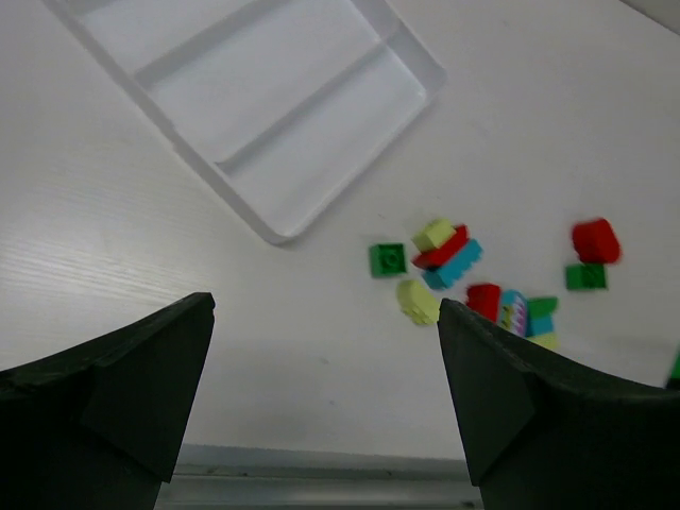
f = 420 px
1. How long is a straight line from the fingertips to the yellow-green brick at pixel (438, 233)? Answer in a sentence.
It measures 305 mm.
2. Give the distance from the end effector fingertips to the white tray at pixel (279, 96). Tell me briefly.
325 mm.
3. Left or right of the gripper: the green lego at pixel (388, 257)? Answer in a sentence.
Pretty sure it's right.
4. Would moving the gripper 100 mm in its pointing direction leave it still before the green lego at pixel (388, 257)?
yes
